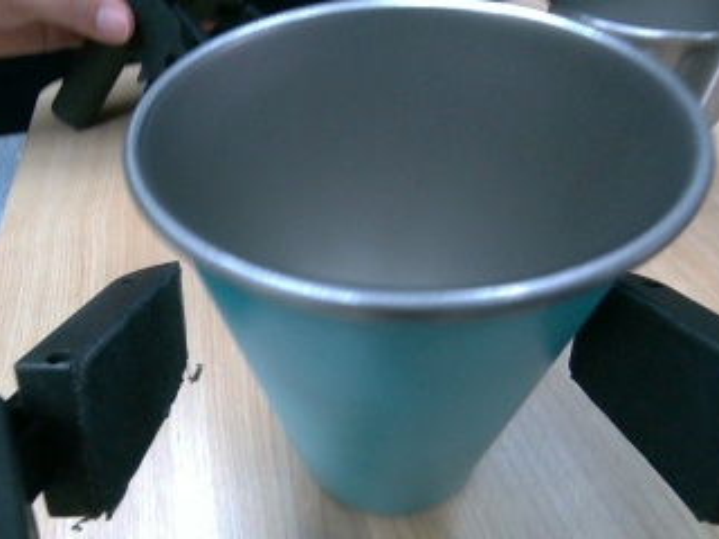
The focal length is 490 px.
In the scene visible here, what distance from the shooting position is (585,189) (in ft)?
0.34

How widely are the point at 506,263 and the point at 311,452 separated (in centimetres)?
6.9

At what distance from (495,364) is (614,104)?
0.193ft

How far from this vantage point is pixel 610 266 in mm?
55

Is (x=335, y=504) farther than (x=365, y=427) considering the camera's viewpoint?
Yes

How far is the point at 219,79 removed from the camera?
0.10 meters

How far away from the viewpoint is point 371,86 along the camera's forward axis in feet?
0.40

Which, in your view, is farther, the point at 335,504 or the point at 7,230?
the point at 7,230

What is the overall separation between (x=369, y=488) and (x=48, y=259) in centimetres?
18.9

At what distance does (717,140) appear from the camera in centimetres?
26.4

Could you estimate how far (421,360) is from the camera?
0.219 feet

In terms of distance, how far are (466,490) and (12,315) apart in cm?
19.2

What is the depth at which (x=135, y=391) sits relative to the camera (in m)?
0.07

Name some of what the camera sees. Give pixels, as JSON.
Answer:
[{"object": "teal metal cup", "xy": [416, 279]}]

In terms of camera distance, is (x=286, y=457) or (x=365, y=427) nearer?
(x=365, y=427)

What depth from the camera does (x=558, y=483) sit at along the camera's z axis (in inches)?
5.77

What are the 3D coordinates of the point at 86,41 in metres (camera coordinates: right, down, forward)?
(-0.165, -0.138, 0.283)

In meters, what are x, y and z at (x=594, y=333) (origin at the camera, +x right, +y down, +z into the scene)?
(0.041, 0.011, 0.088)
